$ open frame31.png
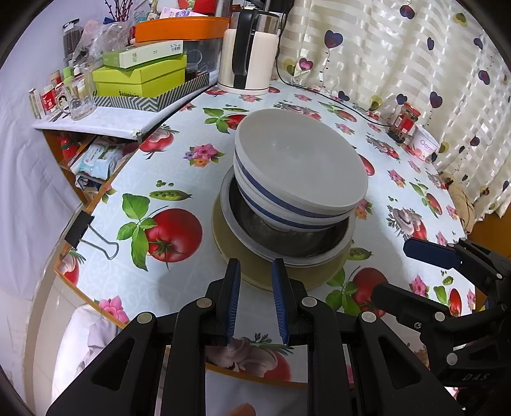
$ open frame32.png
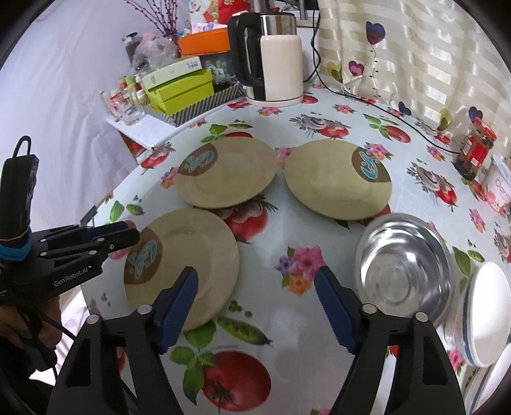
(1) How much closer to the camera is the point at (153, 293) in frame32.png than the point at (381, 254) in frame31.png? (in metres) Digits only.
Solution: 0.04
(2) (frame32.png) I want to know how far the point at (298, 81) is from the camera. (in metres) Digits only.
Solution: 0.37
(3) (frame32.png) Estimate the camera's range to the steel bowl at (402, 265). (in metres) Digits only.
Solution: 0.17
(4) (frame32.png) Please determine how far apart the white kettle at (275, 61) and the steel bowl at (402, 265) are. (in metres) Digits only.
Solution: 0.42
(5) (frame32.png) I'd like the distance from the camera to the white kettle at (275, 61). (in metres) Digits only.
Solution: 0.31
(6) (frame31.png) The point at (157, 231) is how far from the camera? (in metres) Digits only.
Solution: 0.20
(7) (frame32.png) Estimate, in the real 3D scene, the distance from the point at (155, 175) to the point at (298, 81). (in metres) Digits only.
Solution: 0.37
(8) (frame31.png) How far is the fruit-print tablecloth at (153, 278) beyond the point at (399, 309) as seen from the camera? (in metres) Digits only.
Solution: 0.09
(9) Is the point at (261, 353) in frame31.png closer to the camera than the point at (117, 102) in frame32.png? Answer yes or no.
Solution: Yes
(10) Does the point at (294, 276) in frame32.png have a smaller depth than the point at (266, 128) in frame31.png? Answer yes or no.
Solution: No
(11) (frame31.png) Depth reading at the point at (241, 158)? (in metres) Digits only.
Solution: 0.12
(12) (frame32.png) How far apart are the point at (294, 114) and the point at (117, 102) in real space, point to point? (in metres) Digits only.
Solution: 0.57
